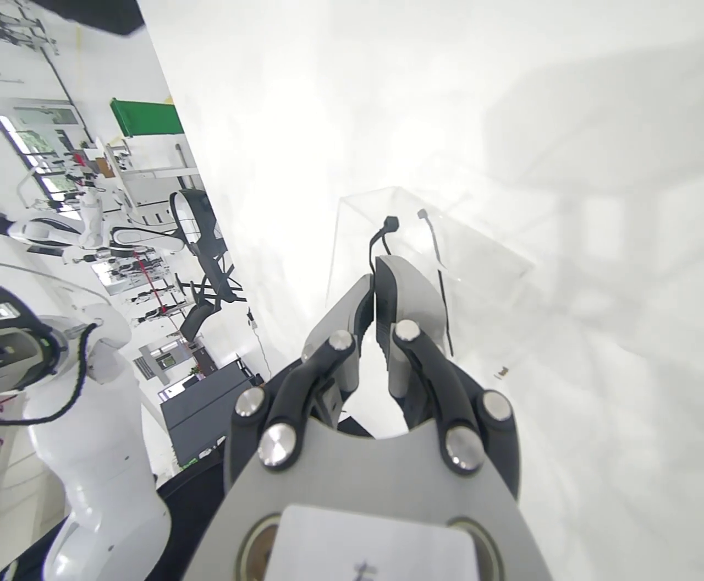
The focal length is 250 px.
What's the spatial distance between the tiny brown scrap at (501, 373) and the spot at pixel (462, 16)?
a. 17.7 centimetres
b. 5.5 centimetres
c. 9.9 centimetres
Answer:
a
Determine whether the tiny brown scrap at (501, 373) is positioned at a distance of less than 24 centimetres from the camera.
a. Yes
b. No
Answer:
a
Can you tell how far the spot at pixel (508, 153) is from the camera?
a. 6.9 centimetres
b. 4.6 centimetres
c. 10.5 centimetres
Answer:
c
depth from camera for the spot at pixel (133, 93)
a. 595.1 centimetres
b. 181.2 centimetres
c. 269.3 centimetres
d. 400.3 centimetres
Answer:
c
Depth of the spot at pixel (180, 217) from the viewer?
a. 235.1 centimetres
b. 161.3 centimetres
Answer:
a
